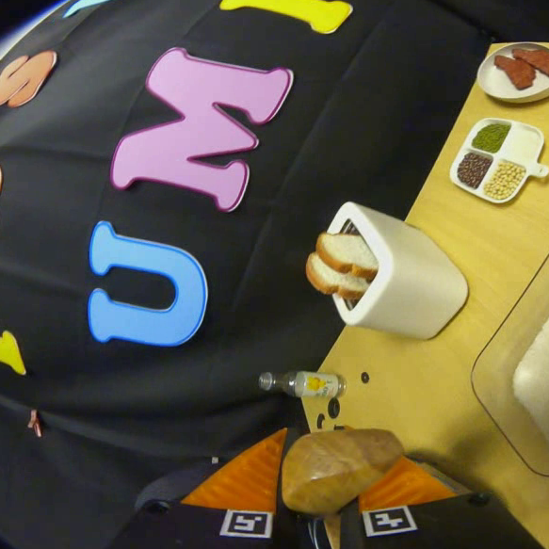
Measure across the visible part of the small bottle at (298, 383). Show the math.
Physical size: about 18.6 cm
Edge pixels: (259, 383), (345, 385)
Size in the image = sqrt((345 - 259)^2 + (385 - 383)^2) = 86 px
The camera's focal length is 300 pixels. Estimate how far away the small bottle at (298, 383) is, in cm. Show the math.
Distance from the camera = focal length * physical size / size in the image = 300 * 18.6 / 86 = 64.9 cm
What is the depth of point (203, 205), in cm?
54.2
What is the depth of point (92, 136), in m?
0.40
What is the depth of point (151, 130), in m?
0.43
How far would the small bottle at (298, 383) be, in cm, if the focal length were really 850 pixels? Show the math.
Distance from the camera = focal length * physical size / size in the image = 850 * 18.6 / 86 = 183.8 cm
